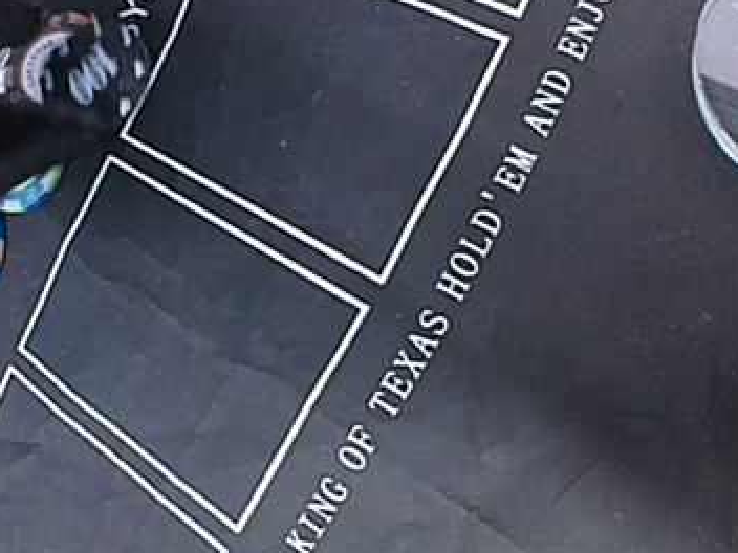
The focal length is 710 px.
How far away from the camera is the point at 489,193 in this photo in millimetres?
170

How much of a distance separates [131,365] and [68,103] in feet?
0.25

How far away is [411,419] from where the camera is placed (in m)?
0.17

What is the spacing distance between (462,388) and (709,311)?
61 mm

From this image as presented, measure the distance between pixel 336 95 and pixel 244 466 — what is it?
3.99 inches

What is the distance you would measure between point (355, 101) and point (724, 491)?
133 mm

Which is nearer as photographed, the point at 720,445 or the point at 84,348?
the point at 720,445

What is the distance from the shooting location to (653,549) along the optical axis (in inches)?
5.89

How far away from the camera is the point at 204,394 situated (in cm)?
18.8

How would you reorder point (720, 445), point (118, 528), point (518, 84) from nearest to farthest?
point (720, 445)
point (518, 84)
point (118, 528)

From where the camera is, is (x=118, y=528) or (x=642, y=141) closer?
(x=642, y=141)

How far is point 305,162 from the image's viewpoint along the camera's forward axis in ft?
0.61

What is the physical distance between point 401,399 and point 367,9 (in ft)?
0.34

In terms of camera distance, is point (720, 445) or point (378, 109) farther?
point (378, 109)

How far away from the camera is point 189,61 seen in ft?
0.65

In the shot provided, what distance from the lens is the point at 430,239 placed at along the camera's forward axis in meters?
0.17

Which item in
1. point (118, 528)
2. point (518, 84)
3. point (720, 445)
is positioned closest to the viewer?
point (720, 445)

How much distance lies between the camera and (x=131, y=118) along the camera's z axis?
203mm

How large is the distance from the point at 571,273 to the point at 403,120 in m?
0.06

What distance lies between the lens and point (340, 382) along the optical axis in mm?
177

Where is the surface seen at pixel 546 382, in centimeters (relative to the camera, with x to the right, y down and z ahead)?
(4.2, 2.5, 16.2)

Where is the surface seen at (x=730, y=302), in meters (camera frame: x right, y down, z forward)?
(0.084, 0.006, 0.151)

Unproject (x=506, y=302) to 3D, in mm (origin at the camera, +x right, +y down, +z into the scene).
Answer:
(33, 6, 167)
